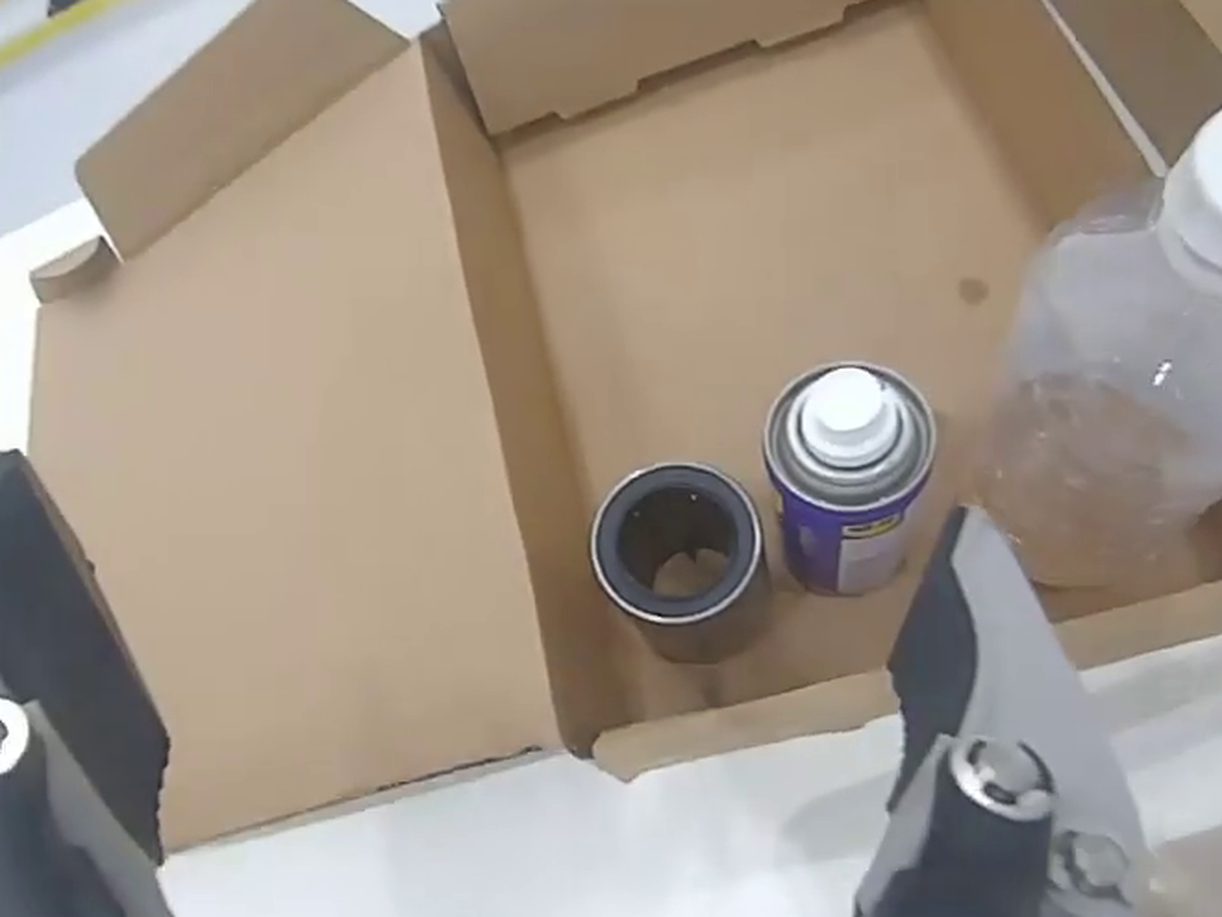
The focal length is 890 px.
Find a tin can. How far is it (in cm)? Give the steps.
Position in the image: (854, 436)
Edge pixels: (771, 478), (928, 478)
Apparent size = 928 − 771 = 157 px
Real size ≈ 3.9 cm
Distance from the camera = focal length × real size / apparent size = 890 × 3.9 / 157 = 22.1 cm
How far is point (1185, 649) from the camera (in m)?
0.270
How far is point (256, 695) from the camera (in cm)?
32.6
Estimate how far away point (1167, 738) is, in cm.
26.4
